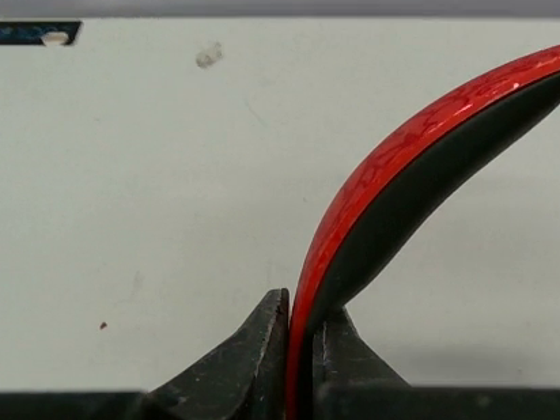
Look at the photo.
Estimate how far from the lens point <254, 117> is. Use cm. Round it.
Roughly 49 cm.

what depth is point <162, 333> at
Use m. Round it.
It's about 0.41 m away.

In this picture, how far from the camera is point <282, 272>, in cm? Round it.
42 cm or so.

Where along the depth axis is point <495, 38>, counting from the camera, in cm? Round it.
I'd say 48 cm.

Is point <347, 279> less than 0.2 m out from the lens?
yes

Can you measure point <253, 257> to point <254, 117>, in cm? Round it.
14 cm or so.

